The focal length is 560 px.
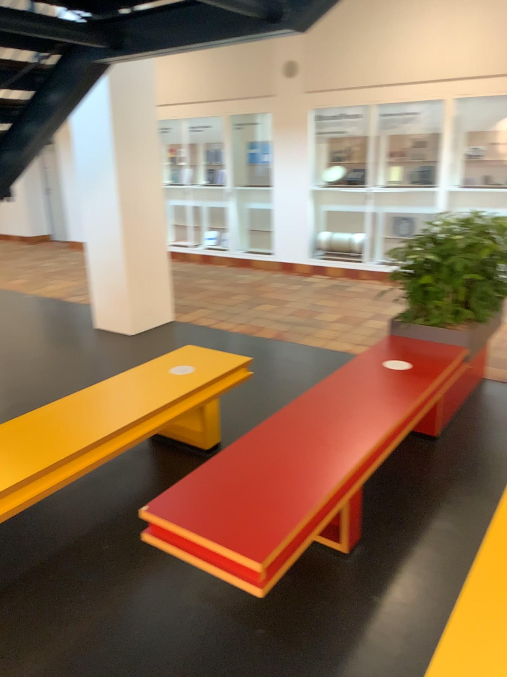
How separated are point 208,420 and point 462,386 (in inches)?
66.1

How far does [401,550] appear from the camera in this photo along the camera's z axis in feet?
7.64

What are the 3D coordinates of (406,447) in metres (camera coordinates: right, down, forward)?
(0.87, 0.65, 3.14)

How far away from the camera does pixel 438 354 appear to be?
321 centimetres

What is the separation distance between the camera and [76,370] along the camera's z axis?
4371 millimetres

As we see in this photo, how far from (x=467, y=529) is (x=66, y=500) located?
1.86 meters

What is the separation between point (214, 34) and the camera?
2.70 m

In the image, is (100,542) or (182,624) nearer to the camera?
(182,624)

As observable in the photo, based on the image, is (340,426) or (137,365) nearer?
(340,426)

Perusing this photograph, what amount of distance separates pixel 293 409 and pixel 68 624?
124cm

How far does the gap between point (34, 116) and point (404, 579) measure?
3.40 m

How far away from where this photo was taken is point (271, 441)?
2340mm

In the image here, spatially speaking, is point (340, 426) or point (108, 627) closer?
point (108, 627)

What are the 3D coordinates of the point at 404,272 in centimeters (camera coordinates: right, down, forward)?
(99, -38, 366)

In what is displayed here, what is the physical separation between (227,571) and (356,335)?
3424mm

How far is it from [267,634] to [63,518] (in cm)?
113

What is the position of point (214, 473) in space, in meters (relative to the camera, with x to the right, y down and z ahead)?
(-0.15, 0.54, 2.12)

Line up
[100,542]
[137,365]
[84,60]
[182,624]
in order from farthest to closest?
[137,365], [84,60], [100,542], [182,624]

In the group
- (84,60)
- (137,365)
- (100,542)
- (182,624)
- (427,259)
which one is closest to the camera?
(182,624)

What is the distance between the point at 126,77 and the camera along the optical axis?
4.85 metres

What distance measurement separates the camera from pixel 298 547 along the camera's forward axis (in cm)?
190

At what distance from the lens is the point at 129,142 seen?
4973 millimetres

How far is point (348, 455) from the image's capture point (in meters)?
2.26
